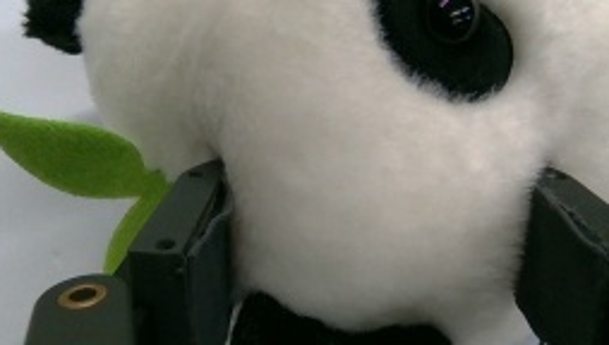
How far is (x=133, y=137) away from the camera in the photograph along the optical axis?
11.6 cm

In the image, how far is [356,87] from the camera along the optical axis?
9.1 cm

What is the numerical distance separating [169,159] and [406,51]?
0.057 meters

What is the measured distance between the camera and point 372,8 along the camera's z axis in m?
0.089

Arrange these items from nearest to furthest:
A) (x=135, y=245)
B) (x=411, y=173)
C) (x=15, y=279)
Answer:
(x=135, y=245)
(x=411, y=173)
(x=15, y=279)

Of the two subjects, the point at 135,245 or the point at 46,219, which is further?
the point at 46,219

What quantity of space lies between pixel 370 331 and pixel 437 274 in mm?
15

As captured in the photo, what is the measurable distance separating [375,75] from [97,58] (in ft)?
0.188

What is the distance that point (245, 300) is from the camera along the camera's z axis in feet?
0.297

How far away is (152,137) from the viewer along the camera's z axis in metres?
0.111

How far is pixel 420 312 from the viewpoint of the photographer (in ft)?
0.288

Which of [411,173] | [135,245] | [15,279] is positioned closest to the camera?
[135,245]

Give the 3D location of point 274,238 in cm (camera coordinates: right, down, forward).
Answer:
(-0.5, 1.1, 8.5)

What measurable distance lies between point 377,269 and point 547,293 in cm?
2.6

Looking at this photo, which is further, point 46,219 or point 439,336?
point 46,219

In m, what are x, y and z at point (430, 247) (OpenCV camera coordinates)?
(0.020, 0.012, 0.083)

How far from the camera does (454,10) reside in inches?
3.31

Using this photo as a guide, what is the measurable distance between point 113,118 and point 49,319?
61mm

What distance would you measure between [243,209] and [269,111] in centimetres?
1.7

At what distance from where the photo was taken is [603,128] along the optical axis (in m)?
0.090

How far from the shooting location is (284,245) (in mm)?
85

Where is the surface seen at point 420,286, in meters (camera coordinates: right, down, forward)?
(0.019, 0.019, 0.085)

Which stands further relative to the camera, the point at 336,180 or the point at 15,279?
the point at 15,279
